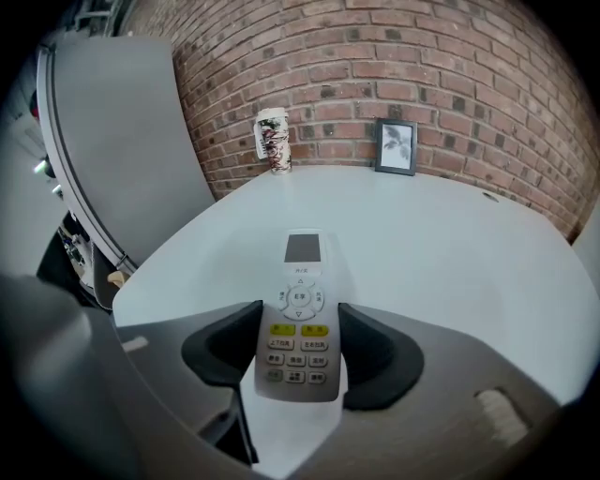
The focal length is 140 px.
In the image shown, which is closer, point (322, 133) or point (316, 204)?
point (316, 204)

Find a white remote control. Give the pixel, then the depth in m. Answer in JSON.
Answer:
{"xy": [300, 308], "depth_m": 0.091}

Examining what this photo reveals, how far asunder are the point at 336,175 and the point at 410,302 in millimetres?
321

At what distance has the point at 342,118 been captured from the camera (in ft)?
1.056

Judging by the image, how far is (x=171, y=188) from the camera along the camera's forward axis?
0.443 meters

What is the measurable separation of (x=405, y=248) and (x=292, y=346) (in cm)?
15.1

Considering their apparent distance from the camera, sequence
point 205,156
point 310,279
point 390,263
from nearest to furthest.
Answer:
point 310,279 → point 390,263 → point 205,156

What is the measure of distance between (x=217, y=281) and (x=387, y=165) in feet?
1.436

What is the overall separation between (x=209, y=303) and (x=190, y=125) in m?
0.824

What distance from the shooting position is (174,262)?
6.70 inches

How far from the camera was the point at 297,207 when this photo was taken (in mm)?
236

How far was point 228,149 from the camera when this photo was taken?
515 mm

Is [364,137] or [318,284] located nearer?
[318,284]

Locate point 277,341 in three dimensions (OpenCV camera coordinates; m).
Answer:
(-0.014, 0.066, 0.076)

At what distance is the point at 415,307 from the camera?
0.091m

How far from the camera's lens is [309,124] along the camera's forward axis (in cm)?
36.3

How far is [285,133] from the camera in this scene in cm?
33.1

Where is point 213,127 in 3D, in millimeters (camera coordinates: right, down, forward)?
(-365, -461, 463)
